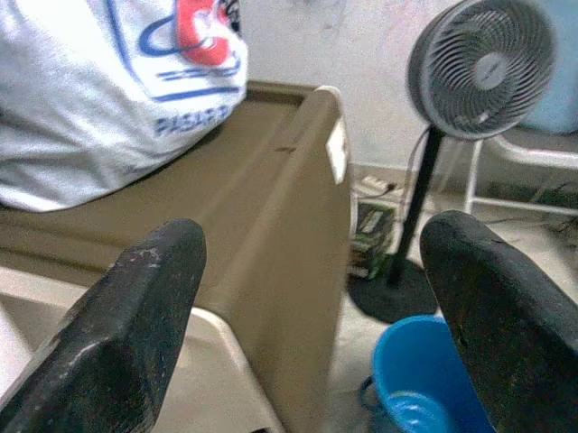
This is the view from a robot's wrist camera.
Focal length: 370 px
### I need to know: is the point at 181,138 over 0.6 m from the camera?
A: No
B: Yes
A: No

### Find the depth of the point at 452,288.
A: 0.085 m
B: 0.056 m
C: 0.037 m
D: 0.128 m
A: 0.085 m

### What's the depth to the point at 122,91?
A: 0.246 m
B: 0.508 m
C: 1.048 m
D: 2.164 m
A: 0.246 m

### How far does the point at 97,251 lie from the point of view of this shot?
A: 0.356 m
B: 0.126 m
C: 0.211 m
C: 0.211 m

